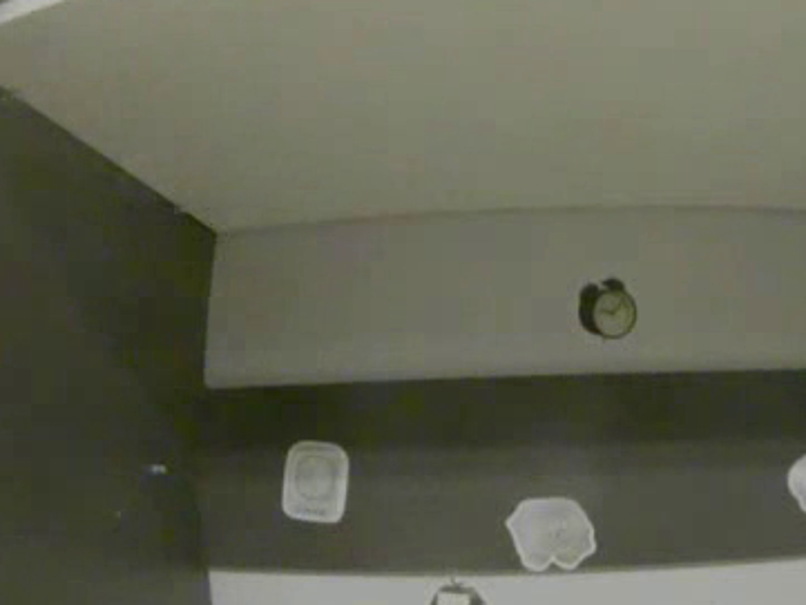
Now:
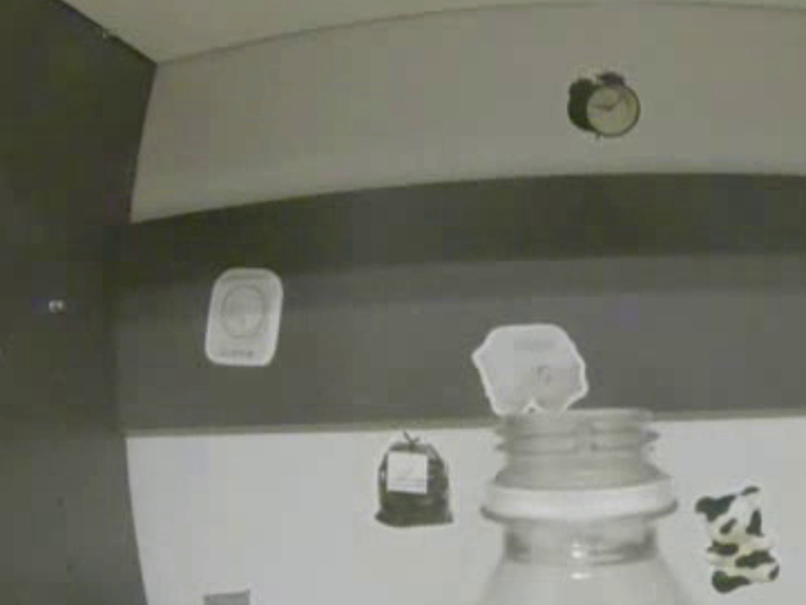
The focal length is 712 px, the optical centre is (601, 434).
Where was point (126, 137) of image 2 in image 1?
[196, 308]
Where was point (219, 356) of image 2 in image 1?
[295, 513]
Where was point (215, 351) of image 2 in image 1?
[291, 509]
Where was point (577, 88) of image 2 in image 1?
[585, 292]
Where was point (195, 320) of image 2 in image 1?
[271, 481]
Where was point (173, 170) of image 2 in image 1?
[238, 341]
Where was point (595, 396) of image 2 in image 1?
[601, 554]
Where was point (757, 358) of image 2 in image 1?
[726, 518]
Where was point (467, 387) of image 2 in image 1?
[501, 545]
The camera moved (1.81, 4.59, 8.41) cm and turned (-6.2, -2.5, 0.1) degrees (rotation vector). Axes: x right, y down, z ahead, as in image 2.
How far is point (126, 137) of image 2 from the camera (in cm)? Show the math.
Match in image 1: (196, 308)
Lens distortion: too large to triangulate
Estimated depth ≈ 25.9 cm
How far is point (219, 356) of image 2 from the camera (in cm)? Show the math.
Match in image 1: (295, 513)
Lens distortion: too large to triangulate
Estimated depth ≈ 27.5 cm
